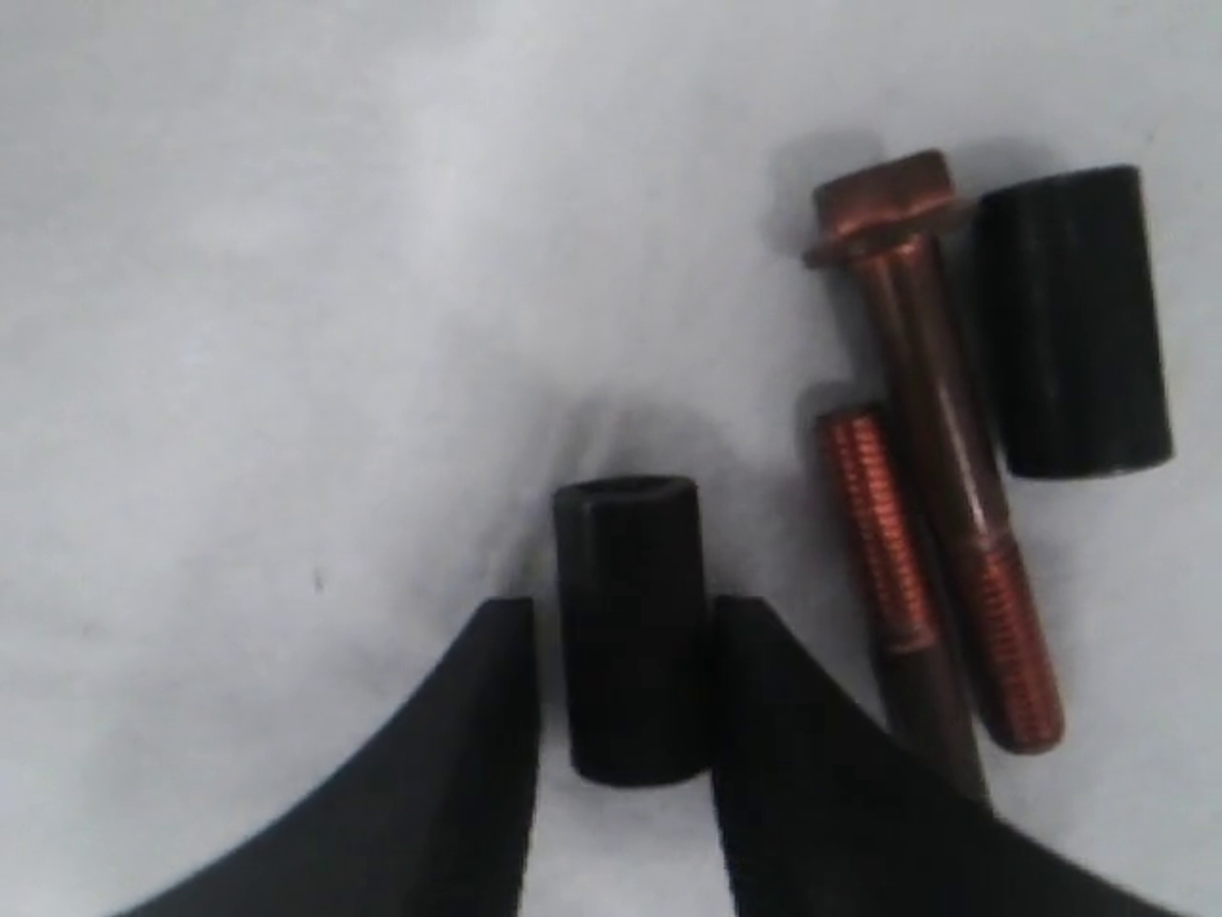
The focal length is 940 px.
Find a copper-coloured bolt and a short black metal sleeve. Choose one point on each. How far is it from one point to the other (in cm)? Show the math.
Copper-coloured bolt: pixel (913, 660), depth ≈ 11.4 cm
Short black metal sleeve: pixel (631, 558), depth ≈ 10.5 cm
Gap across the image ≈ 3.7 cm
Depth gap = 11.4 − 10.5 = 0.9 cm
Straight-line distance = √(gap across the image² + depth gap²) = √(3.7² + 0.9²) = 3.8 cm
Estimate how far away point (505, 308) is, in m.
0.121
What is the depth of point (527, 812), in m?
0.109
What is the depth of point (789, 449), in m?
0.123
